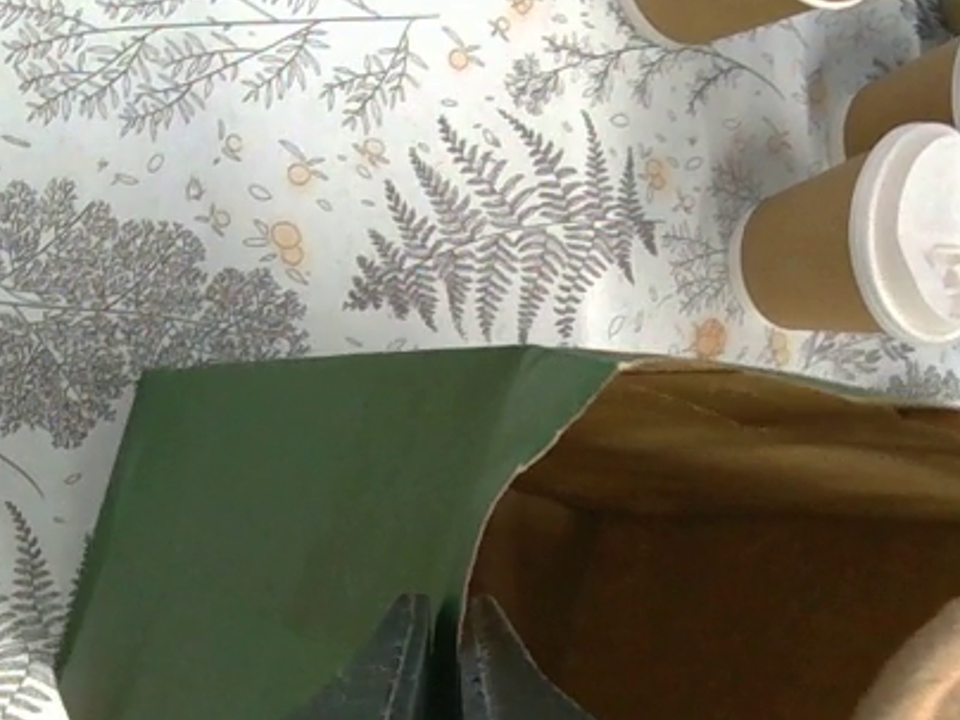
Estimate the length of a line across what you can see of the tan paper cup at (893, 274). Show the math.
Physical size ~ 8.2 cm
Opposite edges: (835, 168), (931, 343)
Size in pixels = sqrt((931 - 835)**2 + (343 - 168)**2) = 200 px
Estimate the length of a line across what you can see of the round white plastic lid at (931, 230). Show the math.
Physical size ~ 8.7 cm
Opposite edges: (931, 124), (931, 343)
Size in pixels = 343 - 124 = 219 px
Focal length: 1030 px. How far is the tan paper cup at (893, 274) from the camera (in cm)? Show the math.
Depth = focal length * physical size / size in pixels = 1030 * 8.2 / 200 = 42.2 cm
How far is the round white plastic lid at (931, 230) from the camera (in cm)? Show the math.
Depth = focal length * physical size / size in pixels = 1030 * 8.7 / 219 = 40.9 cm
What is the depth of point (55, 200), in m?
0.345
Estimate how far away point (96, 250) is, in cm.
35.3
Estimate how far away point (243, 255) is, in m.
0.377
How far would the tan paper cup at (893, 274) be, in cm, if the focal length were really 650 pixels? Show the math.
Depth = focal length * physical size / size in pixels = 650 * 8.2 / 200 = 26.6 cm
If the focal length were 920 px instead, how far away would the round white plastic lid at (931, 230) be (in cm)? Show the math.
Depth = focal length * physical size / size in pixels = 920 * 8.7 / 219 = 36.5 cm
